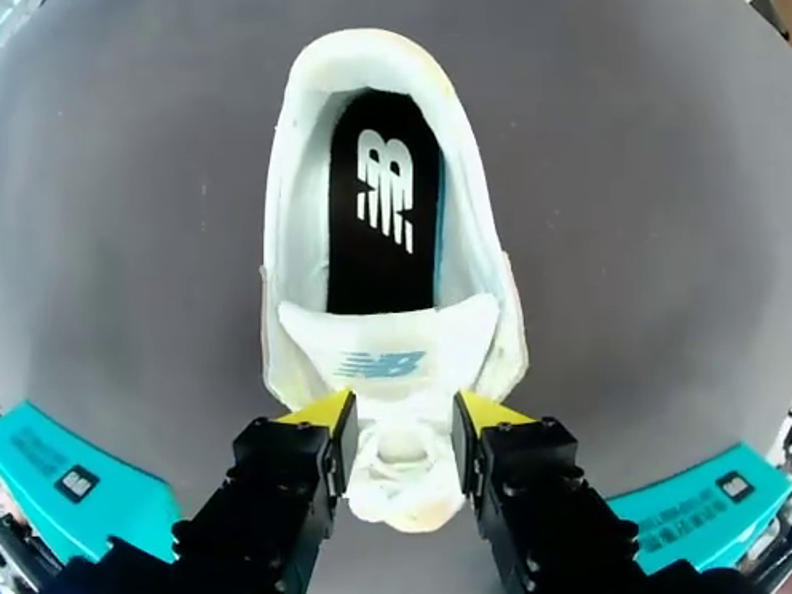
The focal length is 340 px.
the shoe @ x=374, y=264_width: 9cm
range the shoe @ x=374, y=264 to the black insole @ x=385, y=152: 6cm
